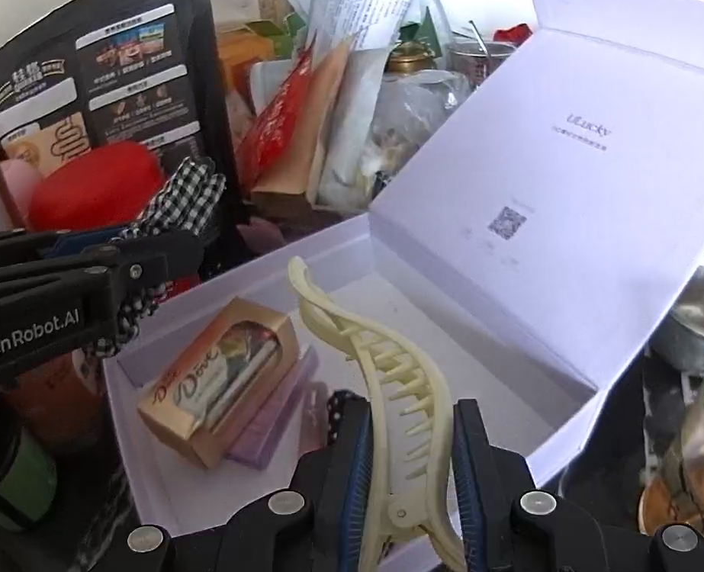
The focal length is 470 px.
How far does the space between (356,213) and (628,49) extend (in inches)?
10.01

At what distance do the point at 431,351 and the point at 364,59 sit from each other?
257 millimetres

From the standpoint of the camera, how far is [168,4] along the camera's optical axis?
0.308 metres

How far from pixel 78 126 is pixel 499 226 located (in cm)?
33.5

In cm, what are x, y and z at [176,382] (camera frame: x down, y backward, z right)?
(5.4, -25.1, -10.1)

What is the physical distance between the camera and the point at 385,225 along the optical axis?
341 millimetres

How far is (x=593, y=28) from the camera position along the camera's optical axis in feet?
0.953

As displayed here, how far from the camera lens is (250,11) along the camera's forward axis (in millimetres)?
546

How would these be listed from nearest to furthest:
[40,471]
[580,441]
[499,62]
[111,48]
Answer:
[580,441] < [40,471] < [111,48] < [499,62]

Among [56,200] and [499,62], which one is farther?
[499,62]

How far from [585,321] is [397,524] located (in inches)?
6.73

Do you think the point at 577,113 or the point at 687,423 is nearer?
the point at 687,423

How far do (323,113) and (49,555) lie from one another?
0.395m

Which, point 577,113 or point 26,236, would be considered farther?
point 577,113

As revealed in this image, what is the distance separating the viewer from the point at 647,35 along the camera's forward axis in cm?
25.1

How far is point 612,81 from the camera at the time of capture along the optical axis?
0.270 metres

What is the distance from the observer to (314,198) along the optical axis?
392 millimetres

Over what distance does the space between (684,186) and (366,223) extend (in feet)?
0.756

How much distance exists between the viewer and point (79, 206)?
255 millimetres

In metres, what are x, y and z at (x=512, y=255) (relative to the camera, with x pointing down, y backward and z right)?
(-0.018, -0.264, 0.094)

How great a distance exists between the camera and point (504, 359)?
0.889 feet

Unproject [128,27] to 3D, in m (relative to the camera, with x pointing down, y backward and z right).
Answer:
(-0.205, -0.307, -0.187)

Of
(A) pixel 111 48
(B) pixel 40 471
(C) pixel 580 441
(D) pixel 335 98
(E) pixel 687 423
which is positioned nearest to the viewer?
(E) pixel 687 423
